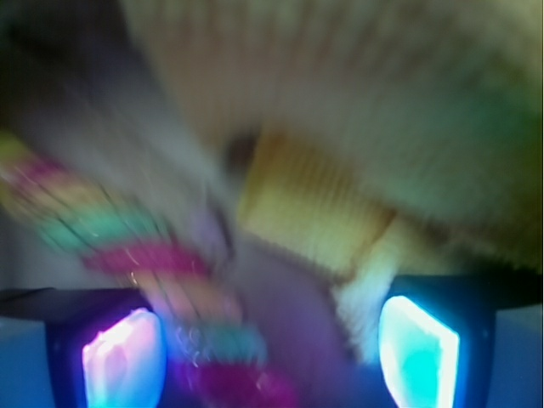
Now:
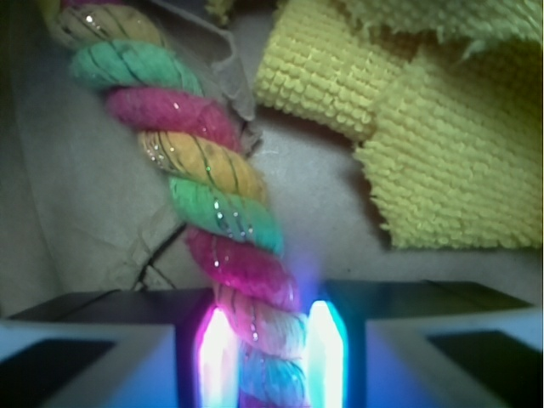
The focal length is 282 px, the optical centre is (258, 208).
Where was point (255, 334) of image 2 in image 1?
out of view
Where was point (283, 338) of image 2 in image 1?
out of view
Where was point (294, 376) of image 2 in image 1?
out of view
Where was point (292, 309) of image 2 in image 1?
out of view
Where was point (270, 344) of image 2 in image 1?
out of view
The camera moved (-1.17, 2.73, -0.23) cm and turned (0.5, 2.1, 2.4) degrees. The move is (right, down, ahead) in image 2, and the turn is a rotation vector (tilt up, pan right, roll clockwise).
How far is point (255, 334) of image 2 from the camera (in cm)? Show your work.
Match in image 1: out of view, so can't triangulate
Estimated depth ≈ 5.7 cm
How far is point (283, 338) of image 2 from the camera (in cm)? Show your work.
Match in image 1: out of view, so can't triangulate
Estimated depth ≈ 5.7 cm
